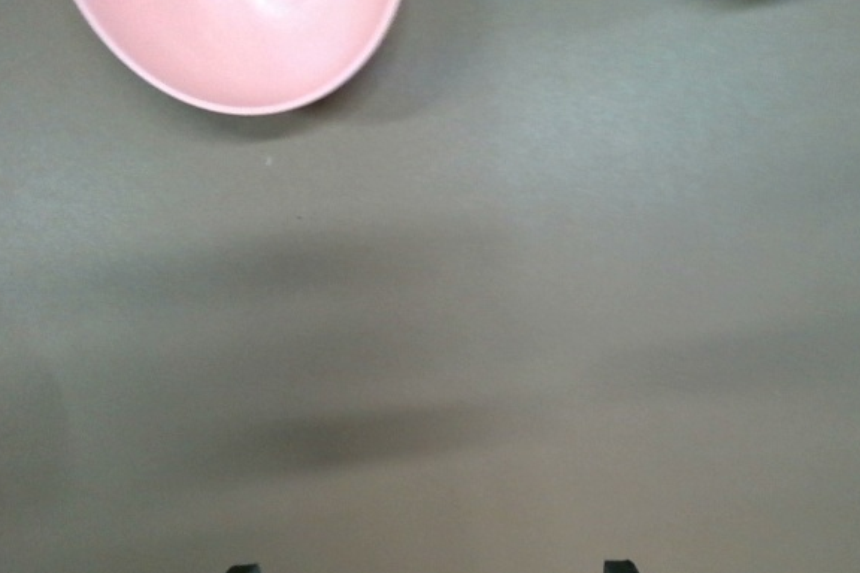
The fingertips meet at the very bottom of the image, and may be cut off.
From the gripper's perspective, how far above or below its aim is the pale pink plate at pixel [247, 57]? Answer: The gripper's vertical error to the pale pink plate, expressed in its own frame, is 18.8 cm up.
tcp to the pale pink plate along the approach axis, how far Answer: The forward offset of the pale pink plate from the gripper's fingertips along the approach axis is 12.8 cm.
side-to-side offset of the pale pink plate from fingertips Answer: Laterally, the pale pink plate lies away from the gripper tips by 9.5 cm to the left.
